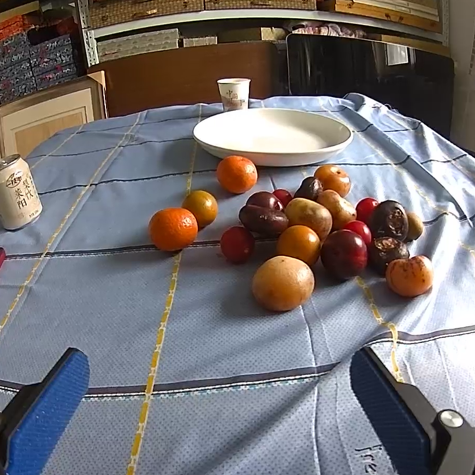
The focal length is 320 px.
The estimated width of the orange at 172,228 is 4.5 cm.
The width of the speckled fruit at 282,282 is 4.5 cm.
The speckled fruit at 282,282 sits 22.5 cm from the camera.
Checking the white plate at 271,136 against the can at 10,183, the one with less depth is the can.
From the viewpoint of this photo, the orange at 172,228 is 28.7 cm away.
